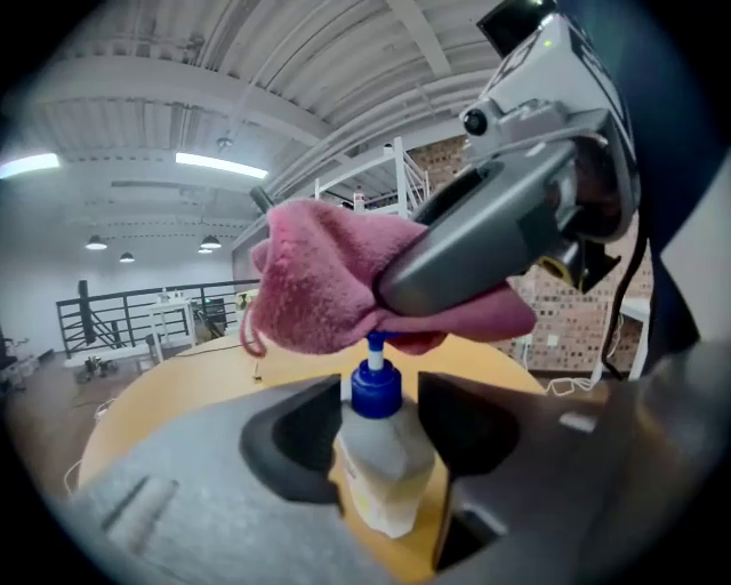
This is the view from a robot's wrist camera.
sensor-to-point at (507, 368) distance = 31 cm
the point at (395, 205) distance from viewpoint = 108 cm
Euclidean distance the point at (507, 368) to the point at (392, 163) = 142 cm
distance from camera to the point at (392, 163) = 114 cm
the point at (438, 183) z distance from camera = 143 cm
